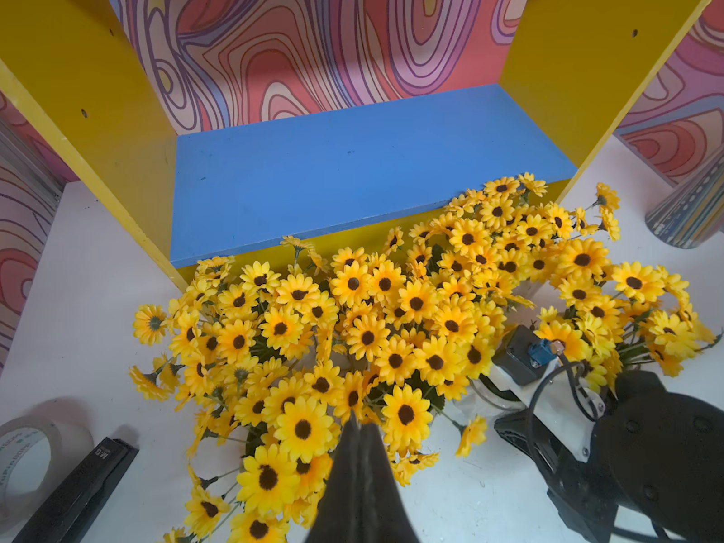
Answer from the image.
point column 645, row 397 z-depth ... 0.168 m
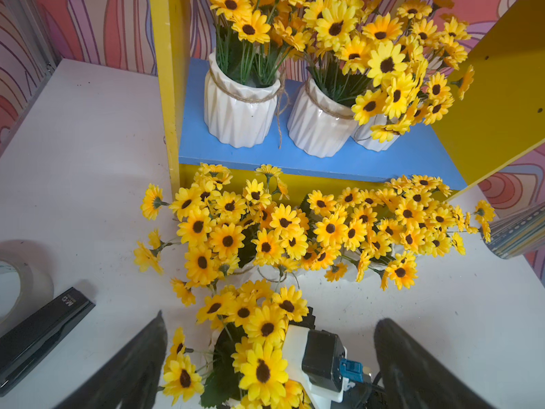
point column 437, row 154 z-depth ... 0.439 m
